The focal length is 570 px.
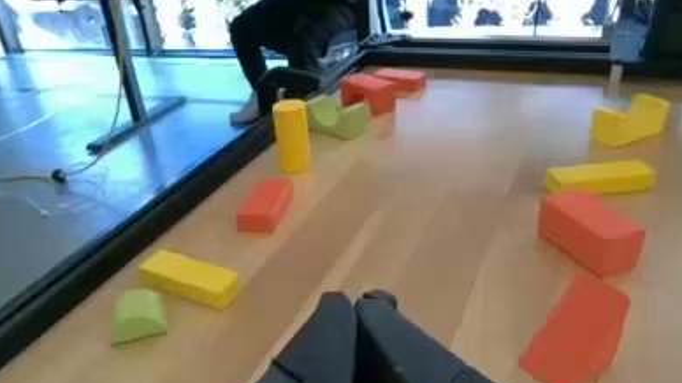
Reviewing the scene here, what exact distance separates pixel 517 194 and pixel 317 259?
173mm

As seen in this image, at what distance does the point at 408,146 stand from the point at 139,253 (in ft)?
0.891

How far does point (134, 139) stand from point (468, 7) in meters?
1.823

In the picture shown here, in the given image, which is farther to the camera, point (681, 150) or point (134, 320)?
point (681, 150)

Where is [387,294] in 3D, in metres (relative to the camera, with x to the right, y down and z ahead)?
(0.028, 0.064, 0.353)

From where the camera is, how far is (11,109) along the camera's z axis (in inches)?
136.24

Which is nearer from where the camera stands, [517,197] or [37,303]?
[37,303]

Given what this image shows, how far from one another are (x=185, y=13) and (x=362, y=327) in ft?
13.688

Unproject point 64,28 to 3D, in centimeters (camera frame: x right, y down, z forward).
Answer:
(-215.6, -126.4, 433.8)

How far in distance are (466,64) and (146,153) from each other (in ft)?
7.315

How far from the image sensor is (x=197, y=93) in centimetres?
345.1

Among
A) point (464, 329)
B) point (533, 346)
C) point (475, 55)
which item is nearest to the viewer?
point (533, 346)

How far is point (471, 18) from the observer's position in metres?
2.992

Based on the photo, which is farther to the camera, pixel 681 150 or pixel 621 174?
pixel 681 150

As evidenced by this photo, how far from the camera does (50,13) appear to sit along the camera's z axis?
14.120ft

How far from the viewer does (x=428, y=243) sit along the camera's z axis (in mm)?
409

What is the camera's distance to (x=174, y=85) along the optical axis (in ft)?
12.039

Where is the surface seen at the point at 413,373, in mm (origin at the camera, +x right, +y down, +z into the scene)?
(9, 23, 73)

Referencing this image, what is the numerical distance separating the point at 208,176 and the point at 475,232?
235mm

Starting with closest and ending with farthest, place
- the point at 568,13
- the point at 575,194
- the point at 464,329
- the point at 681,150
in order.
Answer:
the point at 464,329 → the point at 575,194 → the point at 681,150 → the point at 568,13

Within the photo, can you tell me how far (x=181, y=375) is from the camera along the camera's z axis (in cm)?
30.8

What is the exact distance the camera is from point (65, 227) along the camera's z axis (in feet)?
7.006

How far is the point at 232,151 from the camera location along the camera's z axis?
541 millimetres
